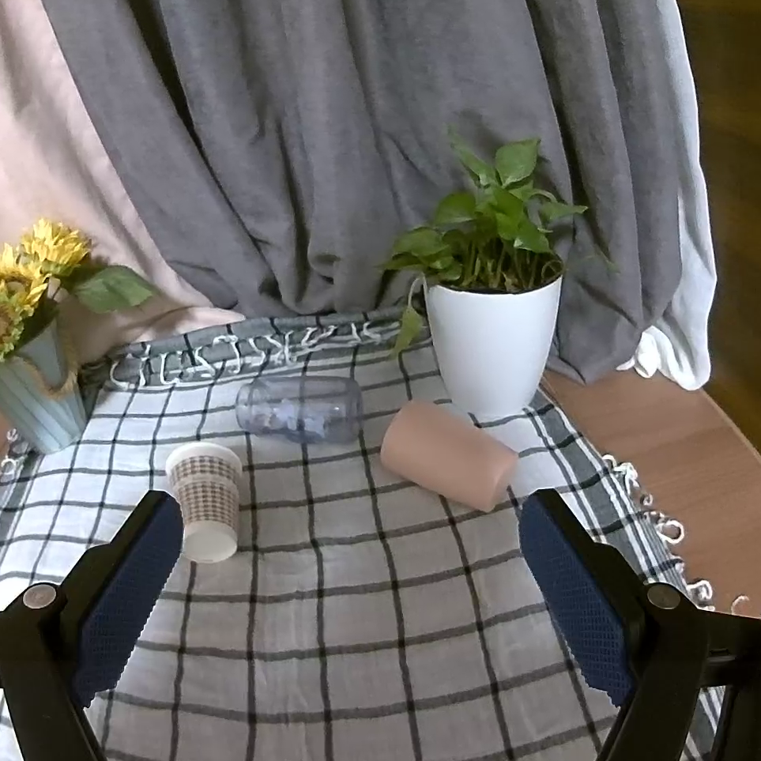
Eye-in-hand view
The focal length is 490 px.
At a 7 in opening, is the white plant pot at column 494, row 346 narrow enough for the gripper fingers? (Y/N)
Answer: Y
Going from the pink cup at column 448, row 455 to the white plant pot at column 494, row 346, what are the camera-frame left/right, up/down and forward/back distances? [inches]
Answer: 2.1 in to the right, 3.7 in up, 1.8 in forward
